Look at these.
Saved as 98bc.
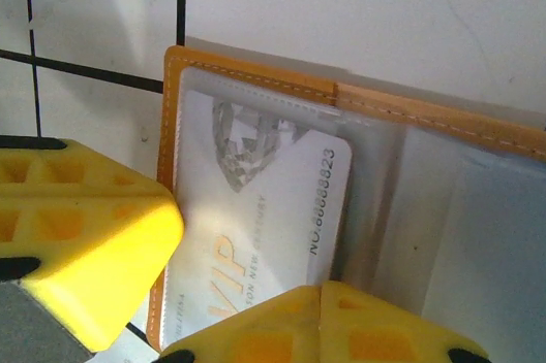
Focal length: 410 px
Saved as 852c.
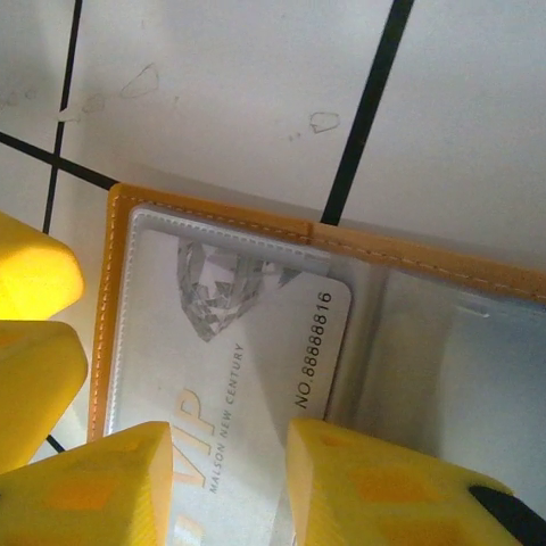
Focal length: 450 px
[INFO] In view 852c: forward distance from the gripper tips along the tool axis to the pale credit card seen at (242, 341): 1.4 cm.
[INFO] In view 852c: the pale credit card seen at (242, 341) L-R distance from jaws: Right 0.3 cm.
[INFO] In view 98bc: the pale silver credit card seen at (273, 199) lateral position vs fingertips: Left 1.1 cm.
